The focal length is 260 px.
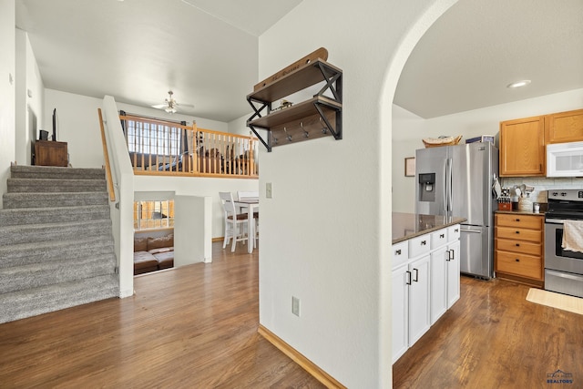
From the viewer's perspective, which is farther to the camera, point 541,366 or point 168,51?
point 168,51

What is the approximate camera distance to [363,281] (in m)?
1.39

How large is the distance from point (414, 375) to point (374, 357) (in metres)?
0.62

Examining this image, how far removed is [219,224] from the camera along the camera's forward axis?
6.12 meters

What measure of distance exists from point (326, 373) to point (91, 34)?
4853 mm

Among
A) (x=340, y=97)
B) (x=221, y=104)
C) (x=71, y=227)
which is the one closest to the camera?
(x=340, y=97)

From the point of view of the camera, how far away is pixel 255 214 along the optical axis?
5.06 m

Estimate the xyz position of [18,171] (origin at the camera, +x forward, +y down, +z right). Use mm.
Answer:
(3646, -315, -3777)

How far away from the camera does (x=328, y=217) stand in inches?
62.3

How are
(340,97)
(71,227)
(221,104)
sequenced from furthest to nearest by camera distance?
1. (221,104)
2. (71,227)
3. (340,97)

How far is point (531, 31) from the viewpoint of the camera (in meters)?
2.23

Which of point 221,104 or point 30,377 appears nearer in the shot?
point 30,377

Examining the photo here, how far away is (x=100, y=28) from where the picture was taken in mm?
3471

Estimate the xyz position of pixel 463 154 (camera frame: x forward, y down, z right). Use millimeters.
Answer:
(3697, -563, 2410)

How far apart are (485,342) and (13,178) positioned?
5.72 m

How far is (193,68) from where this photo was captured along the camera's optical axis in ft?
15.4

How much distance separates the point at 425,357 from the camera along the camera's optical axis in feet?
6.17

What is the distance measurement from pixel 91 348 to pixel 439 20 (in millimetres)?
3675

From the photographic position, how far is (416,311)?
1906 millimetres

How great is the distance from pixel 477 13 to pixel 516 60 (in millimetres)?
1117

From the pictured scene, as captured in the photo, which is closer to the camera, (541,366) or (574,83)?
(541,366)

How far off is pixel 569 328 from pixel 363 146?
2635 millimetres

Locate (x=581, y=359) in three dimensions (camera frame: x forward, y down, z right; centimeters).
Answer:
(188, 117, 207)
